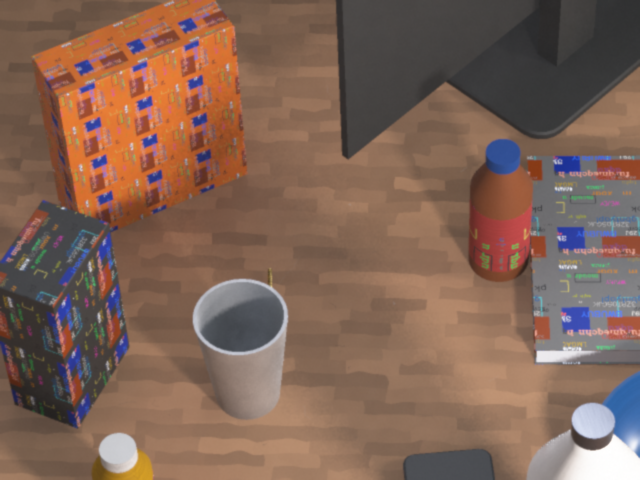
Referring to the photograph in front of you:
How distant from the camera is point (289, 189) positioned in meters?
2.175

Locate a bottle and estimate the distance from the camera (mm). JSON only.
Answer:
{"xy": [500, 214], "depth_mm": 2022}

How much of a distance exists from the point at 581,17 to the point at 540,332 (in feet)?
1.179

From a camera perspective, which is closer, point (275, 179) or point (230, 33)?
point (230, 33)

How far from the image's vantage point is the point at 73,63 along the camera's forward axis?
2009 millimetres

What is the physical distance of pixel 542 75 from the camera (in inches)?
88.26

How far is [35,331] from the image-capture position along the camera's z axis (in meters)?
1.916

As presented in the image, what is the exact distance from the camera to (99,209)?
2117mm

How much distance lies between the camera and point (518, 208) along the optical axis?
2.022 metres

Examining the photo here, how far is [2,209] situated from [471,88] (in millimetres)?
465

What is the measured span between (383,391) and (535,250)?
0.649ft

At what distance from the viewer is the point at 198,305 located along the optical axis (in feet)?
6.400

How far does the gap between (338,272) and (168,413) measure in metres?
0.214

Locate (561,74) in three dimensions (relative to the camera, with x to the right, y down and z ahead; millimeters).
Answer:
(234, -161, 2242)

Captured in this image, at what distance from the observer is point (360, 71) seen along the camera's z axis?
2026 mm

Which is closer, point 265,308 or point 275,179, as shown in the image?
point 265,308

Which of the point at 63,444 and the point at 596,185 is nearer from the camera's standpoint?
the point at 63,444

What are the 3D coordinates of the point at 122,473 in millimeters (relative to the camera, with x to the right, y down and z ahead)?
(-160, 189, 1872)
